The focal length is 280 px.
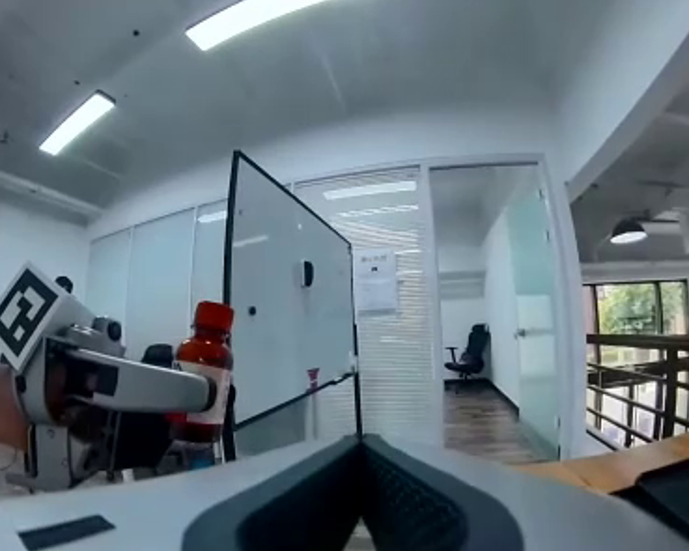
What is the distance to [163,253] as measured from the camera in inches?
109.72

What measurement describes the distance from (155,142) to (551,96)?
173.24 inches

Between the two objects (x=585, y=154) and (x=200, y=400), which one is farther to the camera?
(x=585, y=154)

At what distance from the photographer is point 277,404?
37.22 inches

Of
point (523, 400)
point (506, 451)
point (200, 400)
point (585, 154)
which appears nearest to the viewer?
point (200, 400)

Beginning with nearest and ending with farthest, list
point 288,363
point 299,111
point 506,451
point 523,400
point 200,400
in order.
point 200,400, point 288,363, point 506,451, point 523,400, point 299,111

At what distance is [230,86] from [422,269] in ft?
8.757

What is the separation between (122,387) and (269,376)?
865mm

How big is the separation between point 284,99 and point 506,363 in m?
4.157

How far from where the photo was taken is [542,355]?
6.151 feet

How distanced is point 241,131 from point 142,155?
1712mm

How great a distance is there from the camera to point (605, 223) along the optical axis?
3.606 m

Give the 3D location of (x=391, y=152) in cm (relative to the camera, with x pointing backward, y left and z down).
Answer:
(-222.2, -37.4, -102.7)

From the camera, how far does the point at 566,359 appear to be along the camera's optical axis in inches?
59.95

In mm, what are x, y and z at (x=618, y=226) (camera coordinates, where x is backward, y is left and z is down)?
(-2899, -3814, -777)

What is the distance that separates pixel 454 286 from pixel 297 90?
12.608 feet

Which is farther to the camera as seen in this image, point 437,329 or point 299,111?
point 299,111

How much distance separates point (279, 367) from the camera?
1.006m

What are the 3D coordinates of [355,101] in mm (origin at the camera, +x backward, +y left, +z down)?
(-2394, -82, -1605)

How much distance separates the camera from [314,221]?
155.5cm

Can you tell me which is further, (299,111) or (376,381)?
(299,111)

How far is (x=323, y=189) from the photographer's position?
7.723 feet

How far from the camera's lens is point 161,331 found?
2.594 metres
